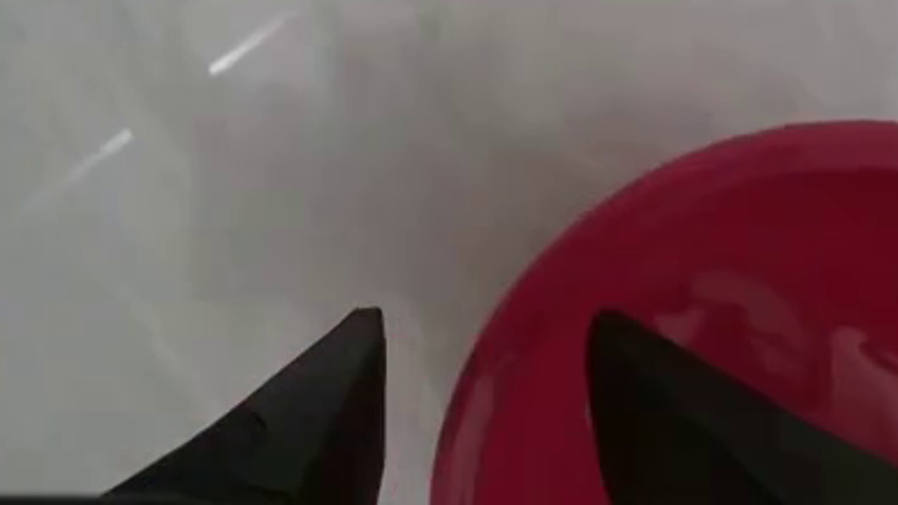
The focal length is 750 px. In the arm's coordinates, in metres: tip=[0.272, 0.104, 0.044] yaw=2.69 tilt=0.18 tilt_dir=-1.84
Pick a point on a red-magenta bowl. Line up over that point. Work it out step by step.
Red-magenta bowl: pixel (822, 360)
Where the gripper would land: (491, 327)
Gap right in the picture ≈ 0.058 m
Gap up in the picture ≈ -0.011 m
Picture right, in the arm's axes = (cos(yaw), sin(yaw)) = (cos(2.69), sin(2.69)) = (-0.900, 0.436)
Picture up, in the arm's axes = (-sin(yaw), cos(yaw)) = (-0.436, -0.900)
Move = gap right × picture right + gap up × picture up = 0.058 × (-0.900, 0.436) + (-0.011) × (-0.436, -0.900) = (-0.047, 0.035) m
Goal = tip + move = (0.272, 0.104) + (-0.047, 0.035) = (0.225, 0.139) m
Length of the move = √((-0.047)² + 0.035²) = 0.059 m
Already lined up (within 0.02 m)? 0.059 ≥ 0.02, so no
